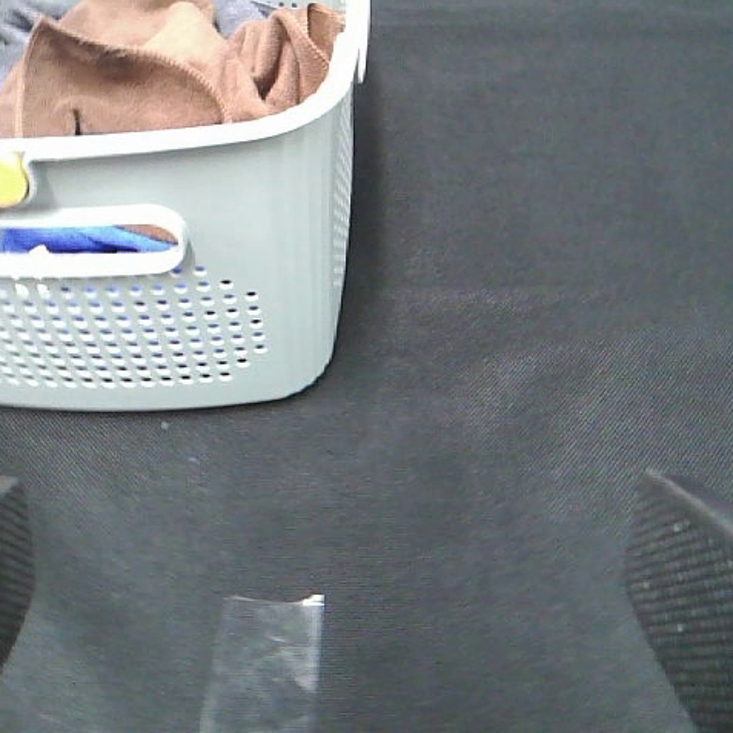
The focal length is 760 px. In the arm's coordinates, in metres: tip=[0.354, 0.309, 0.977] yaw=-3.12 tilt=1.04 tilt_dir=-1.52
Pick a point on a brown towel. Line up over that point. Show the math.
Brown towel: at (157, 65)
Going straight down, the gripper lands: below the image
Error right in the image ≈ -0.104 m
Error up in the image ≈ 0.345 m
Image right, in the arm's axes = (cos(yaw), sin(yaw)) = (cos(-3.12), sin(-3.12)) = (-1.000, -0.022)
Image up, in the arm's axes = (-sin(yaw), cos(yaw)) = (0.022, -1.000)
Move = error right · image right + error up · image up = -0.104 · (-1.000, -0.022) + 0.345 · (0.022, -1.000) = (0.112, -0.343) m
Goal = tip + move = (0.354, 0.309) + (0.112, -0.343) = (0.466, -0.034) m
Distance to move = √(0.112² + (-0.343)²) = 0.361 m
Lined up before moving (within 0.02 m)? 0.361 ≥ 0.02, so no
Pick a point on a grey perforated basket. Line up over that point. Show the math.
Grey perforated basket: at (228, 271)
Going straight down, the gripper lands: below the image
Error right in the image ≈ -0.048 m
Error up in the image ≈ 0.177 m
Image right, in the arm's axes = (cos(yaw), sin(yaw)) = (cos(-3.12), sin(-3.12)) = (-1.000, -0.022)
Image up, in the arm's axes = (-sin(yaw), cos(yaw)) = (0.022, -1.000)
Move = error right · image right + error up · image up = -0.048 · (-1.000, -0.022) + 0.177 · (0.022, -1.000) = (0.052, -0.176) m
Goal = tip + move = (0.354, 0.309) + (0.052, -0.176) = (0.406, 0.133) m
Distance to move = √(0.052² + (-0.176)²) = 0.184 m
Lined up before moving (within 0.02 m)? 0.184 ≥ 0.02, so no
